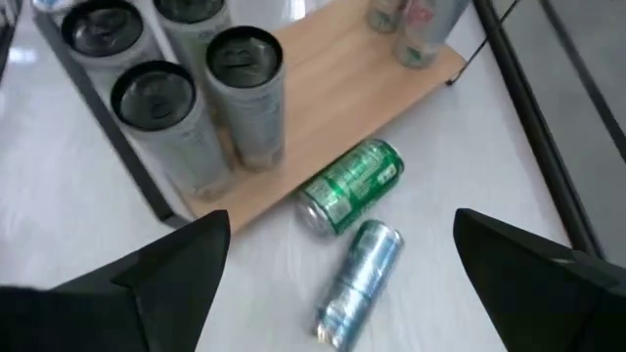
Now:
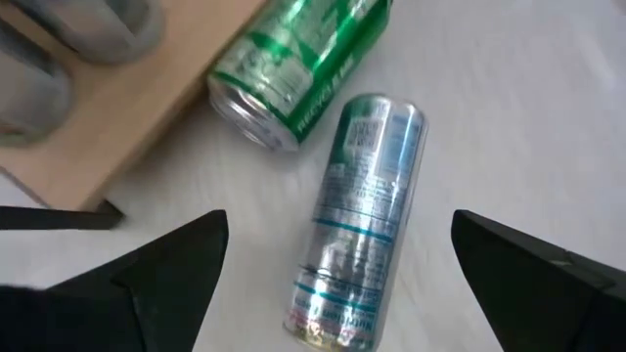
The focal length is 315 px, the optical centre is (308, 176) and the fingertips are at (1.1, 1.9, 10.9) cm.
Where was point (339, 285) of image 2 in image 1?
[340, 315]
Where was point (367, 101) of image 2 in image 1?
[375, 225]
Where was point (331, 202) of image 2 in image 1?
[344, 271]
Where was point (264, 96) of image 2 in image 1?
[328, 212]
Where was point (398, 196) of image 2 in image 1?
[380, 278]
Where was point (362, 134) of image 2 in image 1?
[369, 240]
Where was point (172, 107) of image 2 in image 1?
[278, 201]
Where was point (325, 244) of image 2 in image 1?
[337, 292]
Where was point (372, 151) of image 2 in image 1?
[372, 250]
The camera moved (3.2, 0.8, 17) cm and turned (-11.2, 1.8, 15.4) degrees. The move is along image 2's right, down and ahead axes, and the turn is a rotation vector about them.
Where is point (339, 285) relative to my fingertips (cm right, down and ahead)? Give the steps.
Same point in image 1: (340, 315)
Lens distortion: small
With the camera's turn undone = (340, 315) rotated by (11.2, -1.8, -15.4) degrees = (354, 236)
Disparity in y = 236 − 285 = -49 px
Pixels from centre = 236 − 176 = 60 px
Depth = (focal length × move down − pixels from centre × move ahead) ÷ disparity = (315 × 0.8 − 60 × 17) ÷ (-49) = (252 − 1020) ÷ (-49) = -768 ÷ (-49) = 15.7 cm
Right of the camera = (x − centre x) × depth ÷ focal length = (339 − 308) × 15.7 ÷ 315 = 1.5 cm
Down from the camera = (y − centre y) × depth ÷ focal length = (285 − 176) × 15.7 ÷ 315 = 5.4 cm
From the fingertips = (right, down, depth) − fingertips = (1.5, 5.4, 15.7) − (1.1, 1.9, 10.9) = (0.4, 3.5, 4.8) cm
Between the fingers? no
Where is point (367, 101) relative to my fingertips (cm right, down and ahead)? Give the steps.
Same point in image 1: (375, 225)
Lens distortion: small
With the camera's turn undone = (375, 225) rotated by (11.2, -1.8, -15.4) degrees = (367, 146)
Disparity in y = 146 − 101 = 45 px
Pixels from centre = 146 − 176 = -30 px
Depth = (focal length × move down − pixels from centre × move ahead) ÷ disparity = (315 × 0.8 − (-30) × 17) ÷ 45 = (252 − (-510)) ÷ 45 = 762 ÷ 45 = 16.9 cm
Right of the camera = (x − centre x) × depth ÷ focal length = (367 − 308) × 16.9 ÷ 315 = 3.2 cm
Down from the camera = (y − centre y) × depth ÷ focal length = (101 − 176) × 16.9 ÷ 315 = -4.0 cm
From the fingertips = (right, down, depth) − fingertips = (3.2, -4.0, 16.9) − (1.1, 1.9, 10.9) = (2.1, -5.9, 6.0) cm
Between the fingers? no
